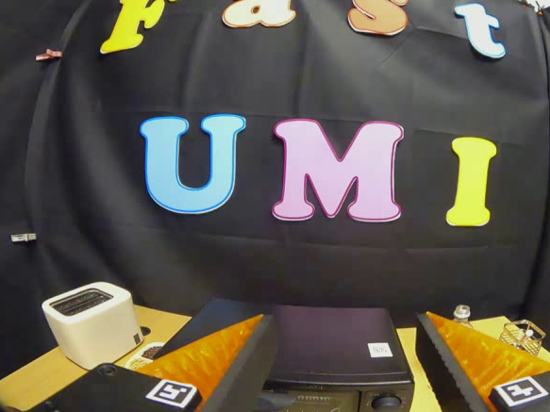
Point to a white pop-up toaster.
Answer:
(91,323)

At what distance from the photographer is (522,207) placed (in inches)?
31.05

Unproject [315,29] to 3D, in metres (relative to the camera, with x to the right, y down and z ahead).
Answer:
(0.094, -0.622, 0.804)

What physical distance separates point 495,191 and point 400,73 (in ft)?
1.746

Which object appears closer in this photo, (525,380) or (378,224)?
(525,380)

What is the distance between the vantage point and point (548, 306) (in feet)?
2.347

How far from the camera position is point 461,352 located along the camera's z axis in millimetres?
91

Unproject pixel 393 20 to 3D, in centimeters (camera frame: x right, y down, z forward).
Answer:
(35.0, -70.1, 78.1)

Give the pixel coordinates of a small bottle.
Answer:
[461, 311]

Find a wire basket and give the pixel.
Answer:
[525,335]

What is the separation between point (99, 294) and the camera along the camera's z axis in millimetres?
583

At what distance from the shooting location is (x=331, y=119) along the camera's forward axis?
82.8 cm

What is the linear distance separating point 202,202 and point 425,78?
79.3 cm

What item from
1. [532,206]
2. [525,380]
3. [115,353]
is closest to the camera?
[525,380]

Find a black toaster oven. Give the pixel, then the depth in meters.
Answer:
(337,377), 0.298 meters

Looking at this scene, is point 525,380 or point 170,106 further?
point 170,106

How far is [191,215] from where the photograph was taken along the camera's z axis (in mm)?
883

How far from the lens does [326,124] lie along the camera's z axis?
831 millimetres

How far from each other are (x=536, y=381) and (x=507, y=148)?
1.030 m

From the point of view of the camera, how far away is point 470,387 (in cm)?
6.6

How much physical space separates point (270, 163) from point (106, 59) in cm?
77.4
